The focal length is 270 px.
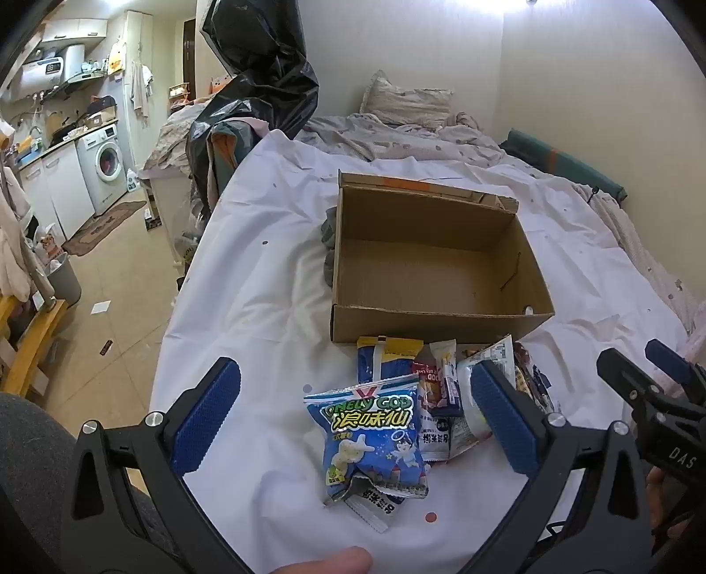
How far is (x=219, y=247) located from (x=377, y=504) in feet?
1.380

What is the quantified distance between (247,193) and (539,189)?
0.905 metres

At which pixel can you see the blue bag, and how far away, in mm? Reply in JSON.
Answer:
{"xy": [375, 436], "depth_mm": 185}

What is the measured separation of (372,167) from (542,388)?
0.850 metres

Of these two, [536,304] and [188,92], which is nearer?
[536,304]

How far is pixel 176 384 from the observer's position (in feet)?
0.853

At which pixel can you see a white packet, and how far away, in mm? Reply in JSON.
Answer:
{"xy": [375, 504], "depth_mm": 169}

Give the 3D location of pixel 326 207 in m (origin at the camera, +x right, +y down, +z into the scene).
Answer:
(-0.062, -0.169, 0.591)

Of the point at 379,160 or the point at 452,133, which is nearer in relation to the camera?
the point at 379,160

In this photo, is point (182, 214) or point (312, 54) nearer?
point (182, 214)

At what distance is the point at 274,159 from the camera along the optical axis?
585mm

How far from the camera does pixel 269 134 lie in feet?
1.983

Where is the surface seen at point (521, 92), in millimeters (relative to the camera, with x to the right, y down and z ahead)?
(1092, -1245, 1200)

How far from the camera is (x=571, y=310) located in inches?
15.12

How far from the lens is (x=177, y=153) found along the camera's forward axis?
2.158 ft

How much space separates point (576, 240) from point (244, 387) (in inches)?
33.76

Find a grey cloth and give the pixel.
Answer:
(328,233)

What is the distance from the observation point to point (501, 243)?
0.413m

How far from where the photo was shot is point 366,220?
399 millimetres

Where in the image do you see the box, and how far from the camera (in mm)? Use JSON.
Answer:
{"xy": [433, 261], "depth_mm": 428}

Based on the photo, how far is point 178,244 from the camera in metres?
0.671
